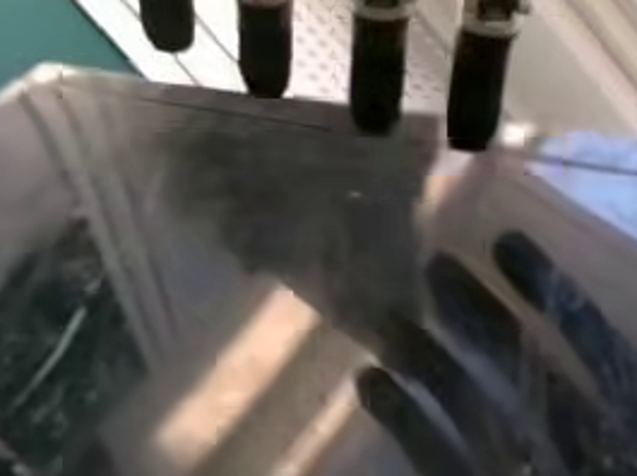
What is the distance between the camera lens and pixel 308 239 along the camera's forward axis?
0.234 metres

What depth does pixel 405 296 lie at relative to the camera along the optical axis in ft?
0.669

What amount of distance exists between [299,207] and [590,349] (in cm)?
9.8

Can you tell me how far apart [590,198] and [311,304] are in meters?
0.067

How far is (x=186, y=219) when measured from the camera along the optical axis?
26.5 cm

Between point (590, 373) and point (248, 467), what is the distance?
69 mm

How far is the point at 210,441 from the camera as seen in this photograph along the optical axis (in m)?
0.195

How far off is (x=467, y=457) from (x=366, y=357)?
3.7cm

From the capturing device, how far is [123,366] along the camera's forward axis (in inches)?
8.91

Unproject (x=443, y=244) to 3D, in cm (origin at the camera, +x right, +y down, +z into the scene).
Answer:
(2.8, 0.2, 21.1)

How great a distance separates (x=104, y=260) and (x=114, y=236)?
0.011 metres

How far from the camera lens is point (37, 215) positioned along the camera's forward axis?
0.307 meters

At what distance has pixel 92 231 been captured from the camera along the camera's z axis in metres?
0.282

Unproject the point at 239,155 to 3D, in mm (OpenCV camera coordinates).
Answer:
(-24, -25, 280)

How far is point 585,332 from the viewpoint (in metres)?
0.175

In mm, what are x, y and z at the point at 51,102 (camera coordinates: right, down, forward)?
(-112, -56, 382)

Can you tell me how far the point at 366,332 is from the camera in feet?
0.660

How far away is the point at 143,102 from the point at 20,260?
85mm
